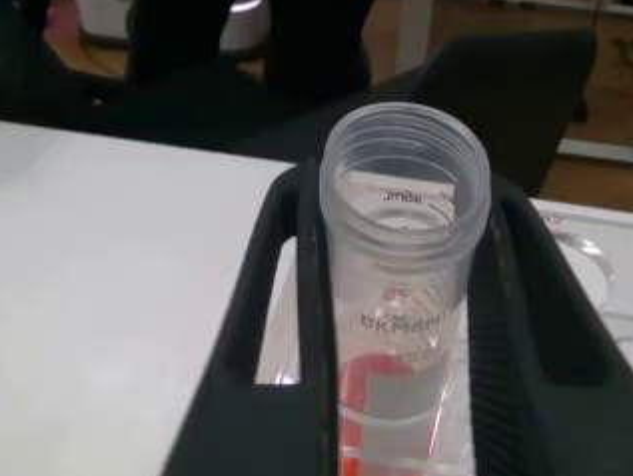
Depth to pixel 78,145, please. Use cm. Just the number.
32.1
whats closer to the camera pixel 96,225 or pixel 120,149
pixel 96,225
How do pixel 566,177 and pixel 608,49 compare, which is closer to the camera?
pixel 566,177
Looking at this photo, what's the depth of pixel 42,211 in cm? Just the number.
28.1
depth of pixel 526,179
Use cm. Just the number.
54.7
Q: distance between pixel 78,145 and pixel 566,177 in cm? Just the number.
136.9
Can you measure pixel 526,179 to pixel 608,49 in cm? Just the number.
171.8
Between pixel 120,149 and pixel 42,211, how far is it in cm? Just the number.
5.4
